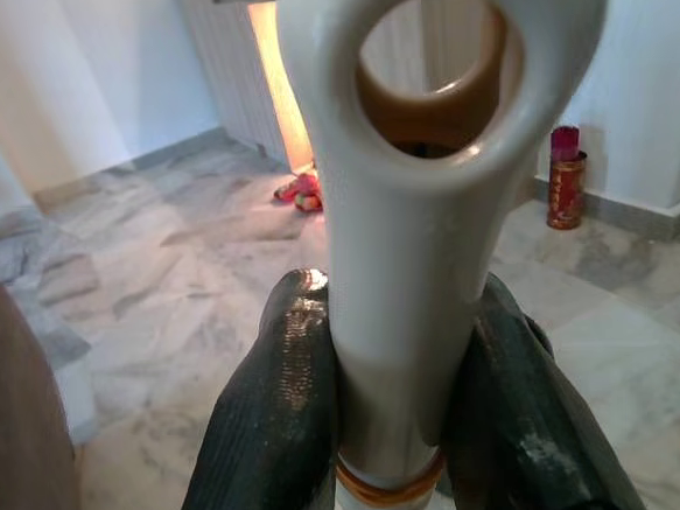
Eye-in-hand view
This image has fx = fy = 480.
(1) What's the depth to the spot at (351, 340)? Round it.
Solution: Estimated at 6 cm.
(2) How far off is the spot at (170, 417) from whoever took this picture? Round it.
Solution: Roughly 111 cm from the viewpoint.
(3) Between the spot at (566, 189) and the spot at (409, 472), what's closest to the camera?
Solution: Looks like the spot at (409, 472).
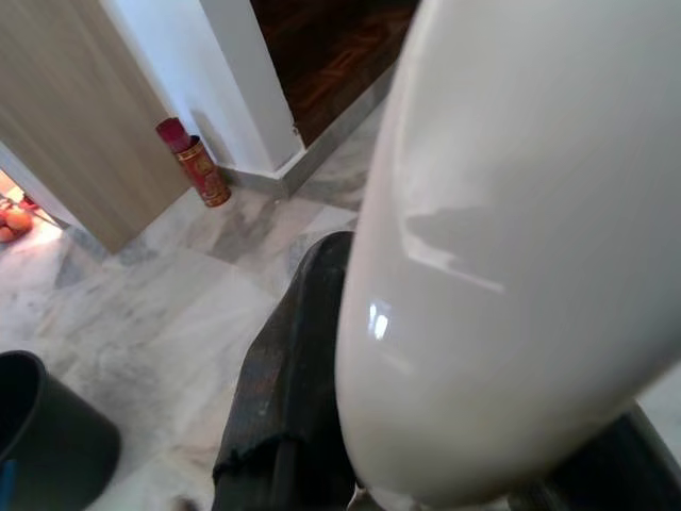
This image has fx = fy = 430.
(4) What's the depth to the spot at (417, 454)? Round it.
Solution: Estimated at 7 cm.
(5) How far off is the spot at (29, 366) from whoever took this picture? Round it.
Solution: Roughly 87 cm from the viewpoint.
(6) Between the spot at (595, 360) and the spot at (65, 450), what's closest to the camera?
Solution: Looks like the spot at (595, 360).
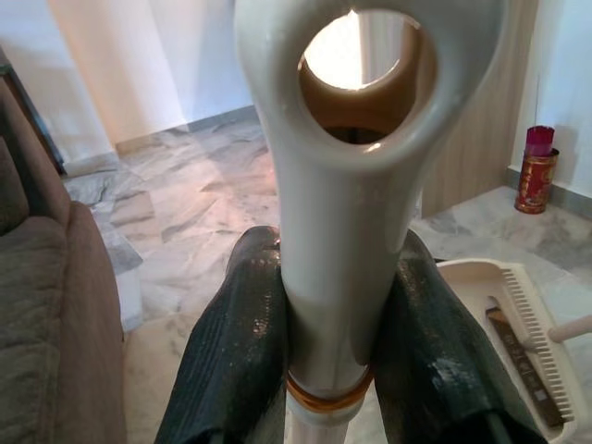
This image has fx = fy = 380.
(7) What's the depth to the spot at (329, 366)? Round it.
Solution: Estimated at 8 cm.
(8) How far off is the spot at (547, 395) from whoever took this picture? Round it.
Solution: Roughly 53 cm from the viewpoint.
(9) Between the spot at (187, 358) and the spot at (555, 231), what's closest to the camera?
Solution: Looks like the spot at (187, 358).
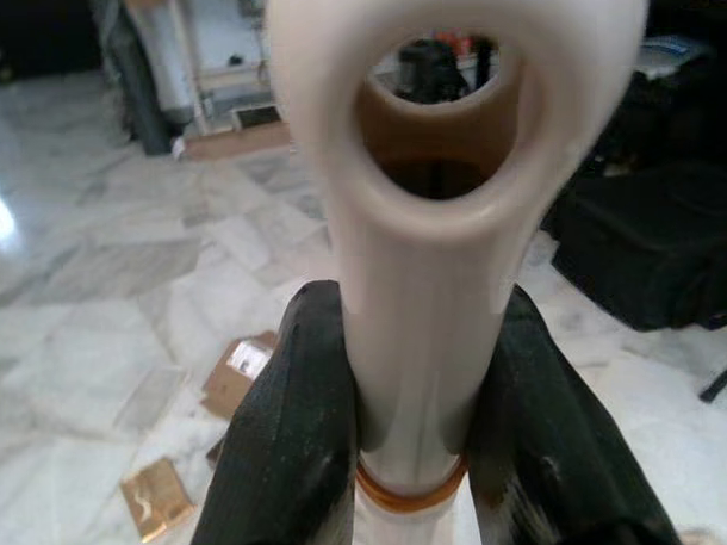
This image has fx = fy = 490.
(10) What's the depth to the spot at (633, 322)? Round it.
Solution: Estimated at 112 cm.
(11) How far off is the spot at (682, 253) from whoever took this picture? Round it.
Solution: Roughly 98 cm from the viewpoint.
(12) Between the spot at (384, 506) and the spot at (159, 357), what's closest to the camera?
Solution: Looks like the spot at (384, 506).
